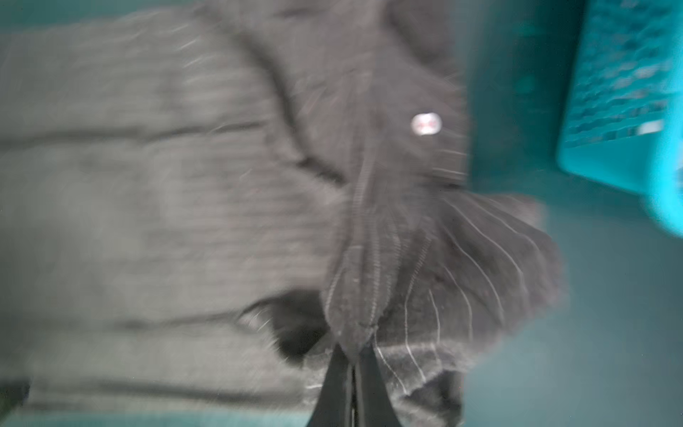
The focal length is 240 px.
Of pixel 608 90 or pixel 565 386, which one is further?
pixel 565 386

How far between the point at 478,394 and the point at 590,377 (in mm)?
121

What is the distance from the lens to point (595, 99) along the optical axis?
0.18 meters

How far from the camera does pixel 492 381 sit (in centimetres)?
25.0

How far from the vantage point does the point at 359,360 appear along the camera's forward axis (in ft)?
0.27

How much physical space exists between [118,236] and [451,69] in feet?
1.06

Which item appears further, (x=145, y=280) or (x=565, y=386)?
(x=565, y=386)

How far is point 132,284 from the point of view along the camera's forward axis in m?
0.22

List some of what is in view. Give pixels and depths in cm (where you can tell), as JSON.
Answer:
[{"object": "teal plastic basket", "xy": [628, 111], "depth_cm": 15.4}, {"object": "shirt", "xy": [369, 281]}]

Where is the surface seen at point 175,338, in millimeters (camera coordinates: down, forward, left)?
(118, 231, 163)

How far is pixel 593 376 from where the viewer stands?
0.25m

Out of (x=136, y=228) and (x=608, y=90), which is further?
(x=136, y=228)

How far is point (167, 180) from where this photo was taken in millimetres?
207

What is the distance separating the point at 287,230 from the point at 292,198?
0.03 metres

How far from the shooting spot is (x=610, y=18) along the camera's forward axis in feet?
0.57

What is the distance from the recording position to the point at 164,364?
9.30 inches

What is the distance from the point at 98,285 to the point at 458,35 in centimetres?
38.3

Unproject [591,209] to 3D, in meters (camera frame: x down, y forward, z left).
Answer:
(0.001, 0.229, -0.236)
